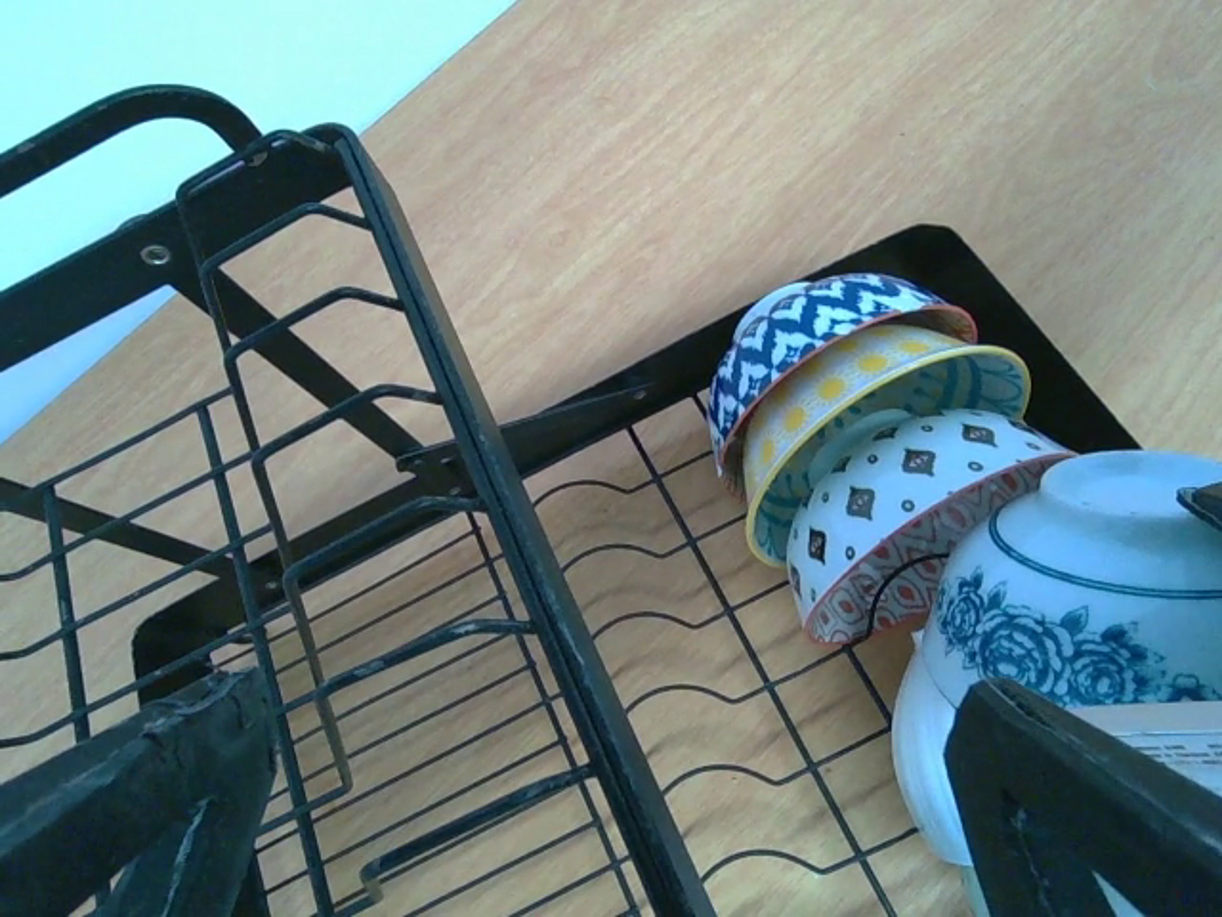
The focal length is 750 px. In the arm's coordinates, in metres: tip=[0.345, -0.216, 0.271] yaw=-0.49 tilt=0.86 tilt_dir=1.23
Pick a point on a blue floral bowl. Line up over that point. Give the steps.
Blue floral bowl: pixel (1083, 597)
Going straight down, the gripper lands at: (623, 722)
Error right in the image: about 0.102 m
Error up in the image: about 0.035 m
Image right, in the arm's axes = (cos(yaw), sin(yaw)) = (cos(-0.49), sin(-0.49)) = (0.882, -0.471)
Image up, in the arm's axes = (-sin(yaw), cos(yaw)) = (0.471, 0.882)
Move = error right * image right + error up * image up = 0.102 * (0.882, -0.471) + 0.035 * (0.471, 0.882) = (0.106, -0.017) m
Target = tip + move = (0.345, -0.216) + (0.106, -0.017) = (0.451, -0.233) m
Length of the move = sqrt(0.106^2 + (-0.017)^2) = 0.107 m
Lined up to begin with (within 0.02 m)? 0.107 >= 0.02, so no
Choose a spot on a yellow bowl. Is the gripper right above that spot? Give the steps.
Yellow bowl: pixel (795, 409)
Going straight down, the gripper lands at: (623, 722)
Error right in the image: about 0.040 m
Error up in the image: about 0.112 m
Image right, in the arm's axes = (cos(yaw), sin(yaw)) = (cos(-0.49), sin(-0.49)) = (0.882, -0.471)
Image up, in the arm's axes = (-sin(yaw), cos(yaw)) = (0.471, 0.882)
Move = error right * image right + error up * image up = 0.040 * (0.882, -0.471) + 0.112 * (0.471, 0.882) = (0.088, 0.080) m
Target = tip + move = (0.345, -0.216) + (0.088, 0.080) = (0.433, -0.136) m
Length of the move = sqrt(0.088^2 + 0.080^2) = 0.119 m
Lined up (within 0.02 m)? 0.119 >= 0.02, so no
